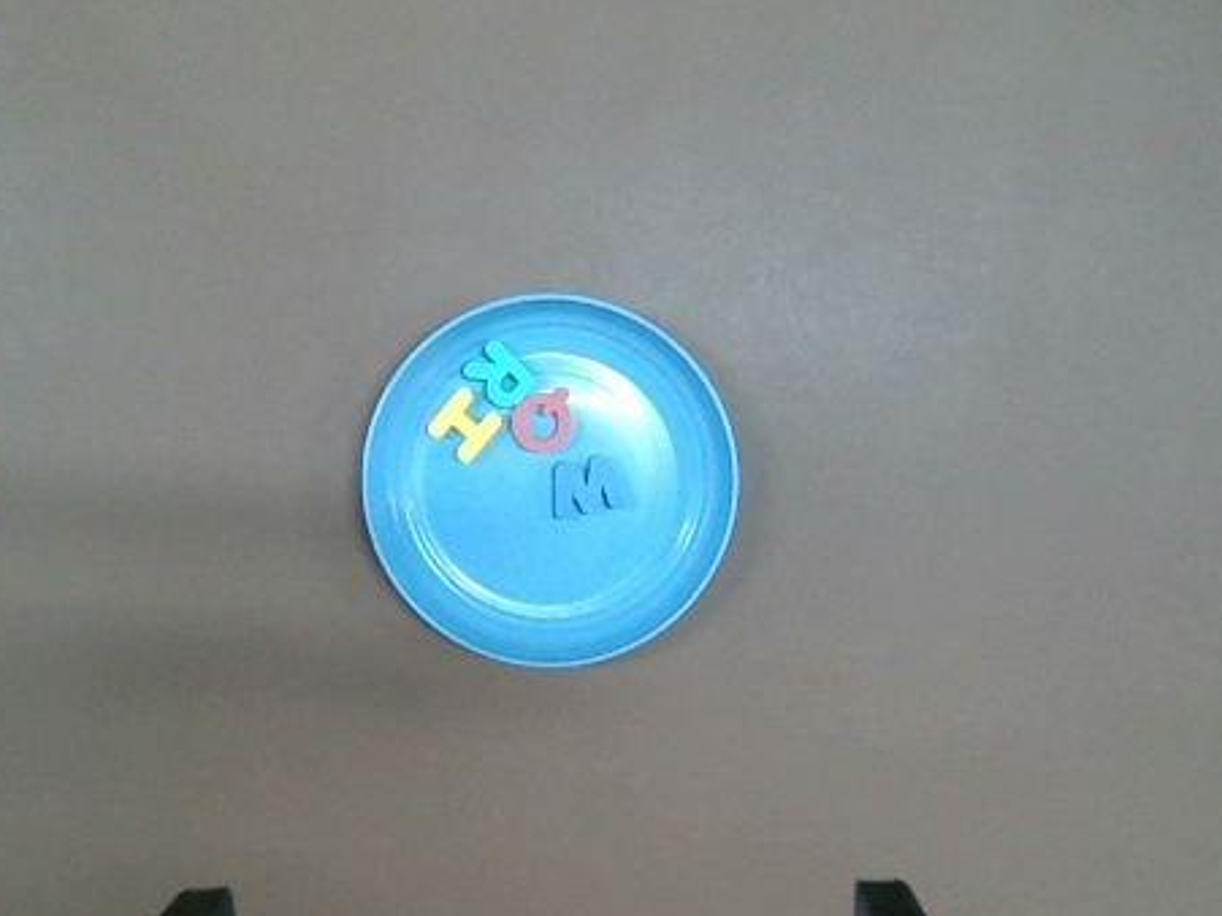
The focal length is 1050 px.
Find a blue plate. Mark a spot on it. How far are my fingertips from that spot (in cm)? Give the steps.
Where the fingertips would meet: at (549, 898), depth ≈ 16.4 cm
Blue plate: at (548, 478), depth ≈ 56.9 cm
Forward = object depth - fingertip depth = 56.9 - 16.4 = 40.5 cm
Right of the fingertips ≈ -2.7 cm
Down from the fingertips ≈ -8.0 cm
Distance = √(forward² + right² + down²) = √(40.5² + (-2.7)² + (-8.0)²) = 41.4 cm
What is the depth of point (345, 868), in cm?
59.6
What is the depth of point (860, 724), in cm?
60.1
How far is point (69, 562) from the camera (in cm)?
56.8
